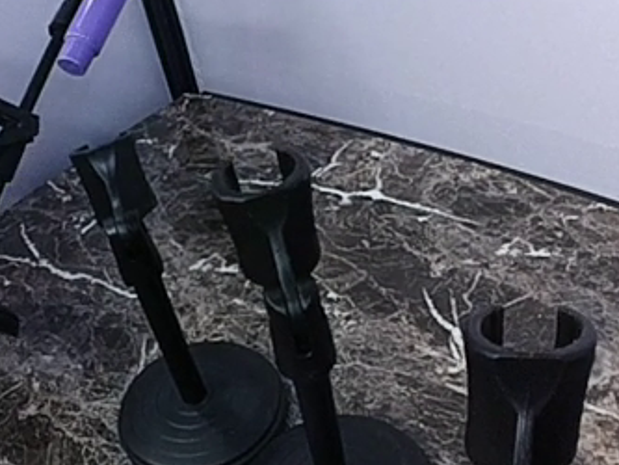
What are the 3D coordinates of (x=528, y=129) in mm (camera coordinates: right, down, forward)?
(204, -94, 562)

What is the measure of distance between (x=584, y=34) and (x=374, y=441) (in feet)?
1.177

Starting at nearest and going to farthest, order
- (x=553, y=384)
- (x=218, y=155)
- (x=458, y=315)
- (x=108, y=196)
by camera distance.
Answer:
(x=553, y=384)
(x=108, y=196)
(x=458, y=315)
(x=218, y=155)

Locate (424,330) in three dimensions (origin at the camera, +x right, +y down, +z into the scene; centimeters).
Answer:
(8.1, 6.7, 43.6)

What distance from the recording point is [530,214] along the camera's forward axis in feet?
1.685

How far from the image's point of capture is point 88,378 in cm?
44.3

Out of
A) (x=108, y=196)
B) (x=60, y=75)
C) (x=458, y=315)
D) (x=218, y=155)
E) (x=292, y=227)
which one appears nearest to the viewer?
(x=292, y=227)

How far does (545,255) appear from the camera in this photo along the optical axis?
47.4cm

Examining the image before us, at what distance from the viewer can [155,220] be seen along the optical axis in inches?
23.24

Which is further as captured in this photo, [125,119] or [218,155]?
[125,119]

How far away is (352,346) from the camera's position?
434 mm

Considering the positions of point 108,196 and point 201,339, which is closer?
point 108,196

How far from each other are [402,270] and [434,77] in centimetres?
21.8

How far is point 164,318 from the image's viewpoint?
0.341m

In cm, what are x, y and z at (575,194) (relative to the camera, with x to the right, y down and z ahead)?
(23.4, -3.3, 52.8)

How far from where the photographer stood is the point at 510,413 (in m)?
0.172

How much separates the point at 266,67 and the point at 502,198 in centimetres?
34.4

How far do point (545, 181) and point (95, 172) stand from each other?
1.329 feet

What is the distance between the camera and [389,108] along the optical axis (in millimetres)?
660

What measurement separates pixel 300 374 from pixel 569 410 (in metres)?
0.115

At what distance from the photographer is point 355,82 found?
670mm

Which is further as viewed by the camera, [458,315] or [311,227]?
[458,315]

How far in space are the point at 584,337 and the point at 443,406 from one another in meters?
0.222
